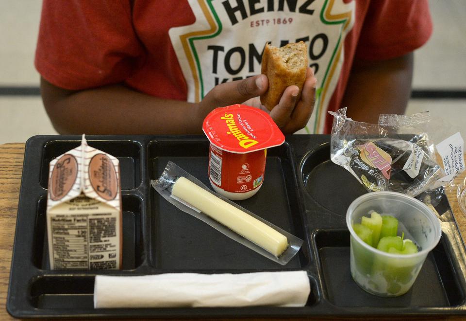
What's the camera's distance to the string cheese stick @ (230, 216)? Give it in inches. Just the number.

26.6

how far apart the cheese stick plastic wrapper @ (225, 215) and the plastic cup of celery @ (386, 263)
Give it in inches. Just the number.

5.4

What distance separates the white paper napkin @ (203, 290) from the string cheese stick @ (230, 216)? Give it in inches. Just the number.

3.3

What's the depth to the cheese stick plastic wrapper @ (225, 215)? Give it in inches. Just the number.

26.7

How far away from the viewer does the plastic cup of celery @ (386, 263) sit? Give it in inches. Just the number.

24.4

